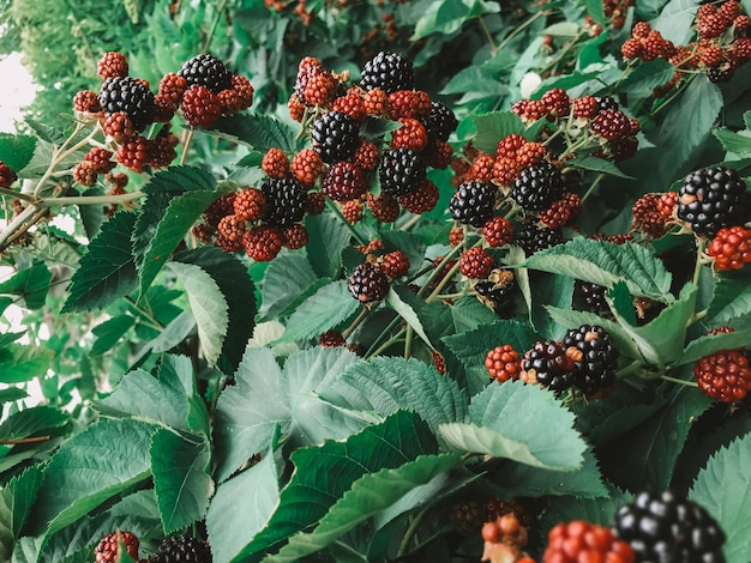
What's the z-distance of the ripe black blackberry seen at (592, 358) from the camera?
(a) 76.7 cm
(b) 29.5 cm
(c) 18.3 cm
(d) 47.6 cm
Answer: b
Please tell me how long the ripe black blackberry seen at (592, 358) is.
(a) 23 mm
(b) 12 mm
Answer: a
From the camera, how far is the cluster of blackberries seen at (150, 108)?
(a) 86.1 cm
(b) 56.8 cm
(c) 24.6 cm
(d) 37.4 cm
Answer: d
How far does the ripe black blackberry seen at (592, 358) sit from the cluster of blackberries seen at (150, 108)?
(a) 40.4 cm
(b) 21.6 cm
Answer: b
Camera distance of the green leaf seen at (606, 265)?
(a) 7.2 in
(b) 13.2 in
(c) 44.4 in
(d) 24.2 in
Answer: b
